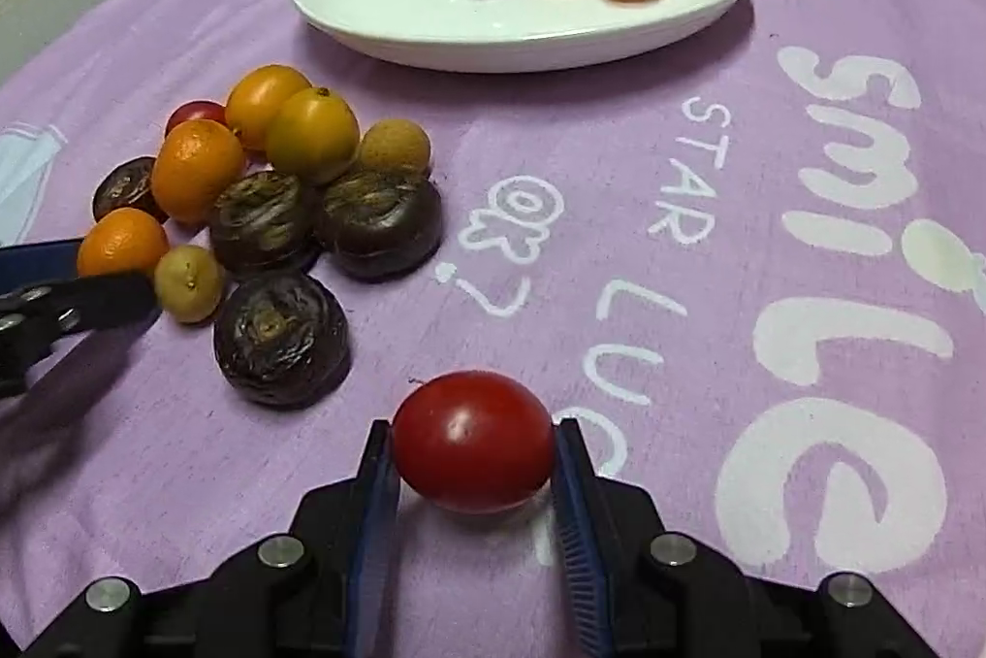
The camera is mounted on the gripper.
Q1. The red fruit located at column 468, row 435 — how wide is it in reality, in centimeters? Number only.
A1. 3.0

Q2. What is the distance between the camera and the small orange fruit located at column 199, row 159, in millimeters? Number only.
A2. 200

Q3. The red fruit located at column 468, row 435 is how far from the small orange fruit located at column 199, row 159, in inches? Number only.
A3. 6.2

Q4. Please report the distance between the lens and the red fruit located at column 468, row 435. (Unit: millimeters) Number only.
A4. 104

